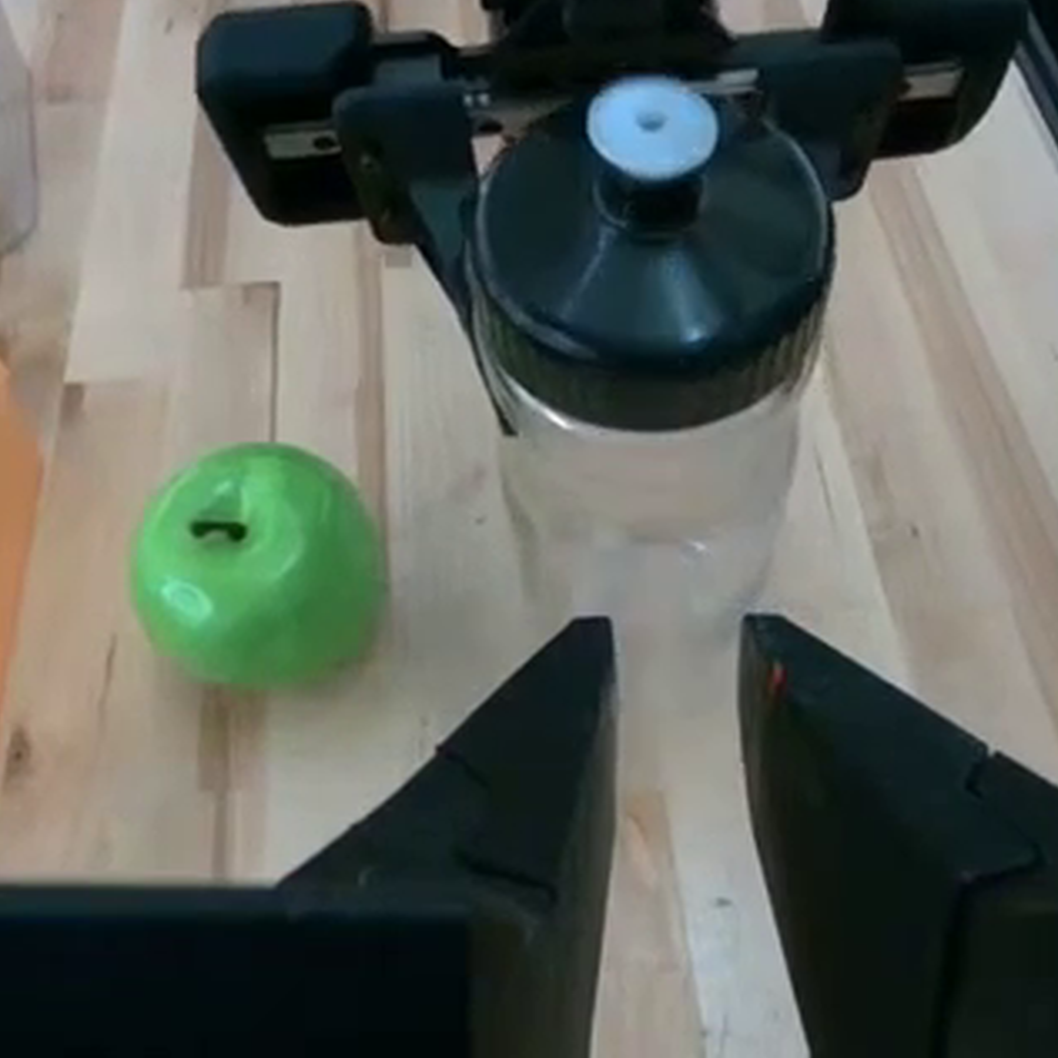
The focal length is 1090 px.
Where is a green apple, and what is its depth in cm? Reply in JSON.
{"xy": [256, 540], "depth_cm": 33.0}
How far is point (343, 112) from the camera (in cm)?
23.9
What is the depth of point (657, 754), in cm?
36.2
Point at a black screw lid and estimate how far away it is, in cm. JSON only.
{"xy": [651, 256], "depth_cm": 18.8}
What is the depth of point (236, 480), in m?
0.341
